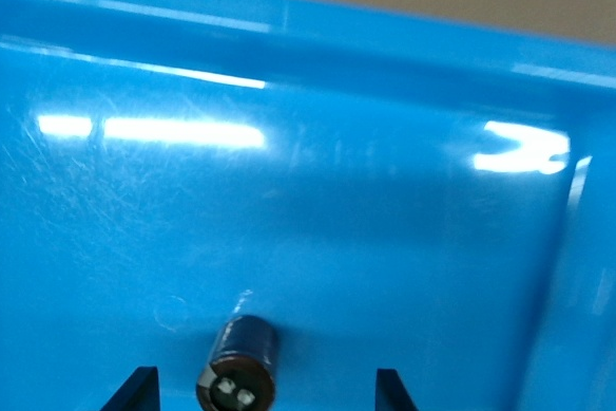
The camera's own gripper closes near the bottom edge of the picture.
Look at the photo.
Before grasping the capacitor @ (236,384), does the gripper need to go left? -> Yes.
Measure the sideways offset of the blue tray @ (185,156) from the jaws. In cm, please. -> 3.6 cm to the left.
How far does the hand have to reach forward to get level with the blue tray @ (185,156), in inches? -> Roughly 0.9 in.
